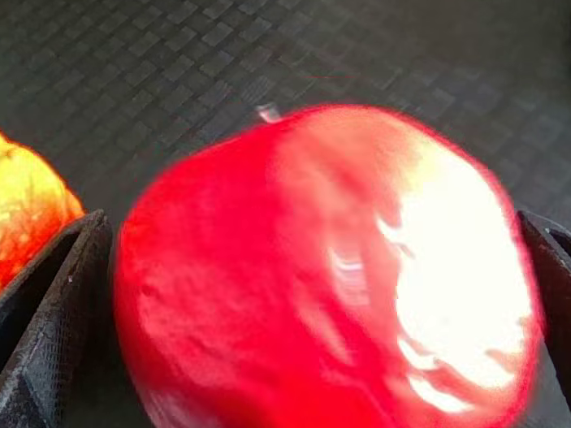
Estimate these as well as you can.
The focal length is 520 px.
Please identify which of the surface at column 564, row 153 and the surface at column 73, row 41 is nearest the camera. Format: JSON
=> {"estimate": "surface at column 564, row 153"}
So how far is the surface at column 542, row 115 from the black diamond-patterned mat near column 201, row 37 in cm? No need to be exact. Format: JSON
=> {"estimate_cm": 12}
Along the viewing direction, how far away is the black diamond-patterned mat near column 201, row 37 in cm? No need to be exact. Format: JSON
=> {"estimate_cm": 21}
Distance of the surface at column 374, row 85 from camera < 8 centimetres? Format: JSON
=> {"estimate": false}
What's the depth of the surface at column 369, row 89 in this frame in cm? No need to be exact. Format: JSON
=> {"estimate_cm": 18}
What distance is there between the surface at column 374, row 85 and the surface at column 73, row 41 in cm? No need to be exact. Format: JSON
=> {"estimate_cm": 13}
